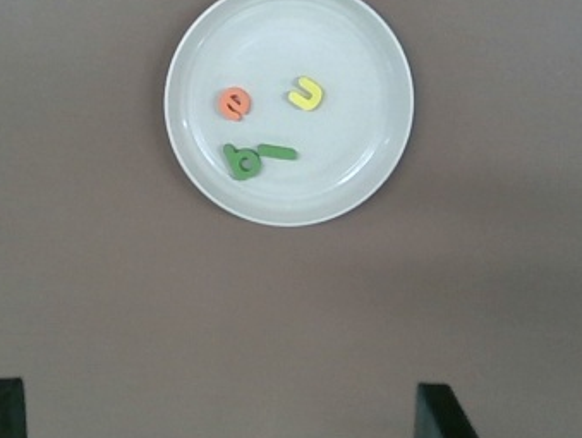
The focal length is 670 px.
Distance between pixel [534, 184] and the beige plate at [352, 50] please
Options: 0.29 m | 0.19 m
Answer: 0.19 m
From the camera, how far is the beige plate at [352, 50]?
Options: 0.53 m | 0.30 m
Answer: 0.53 m
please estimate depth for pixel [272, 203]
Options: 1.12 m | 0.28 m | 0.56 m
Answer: 0.56 m
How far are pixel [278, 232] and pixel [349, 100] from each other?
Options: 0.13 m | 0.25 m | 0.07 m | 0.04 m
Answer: 0.13 m
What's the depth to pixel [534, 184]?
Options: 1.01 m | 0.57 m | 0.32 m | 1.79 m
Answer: 0.57 m
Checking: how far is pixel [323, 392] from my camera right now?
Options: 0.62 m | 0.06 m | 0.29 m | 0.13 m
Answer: 0.62 m
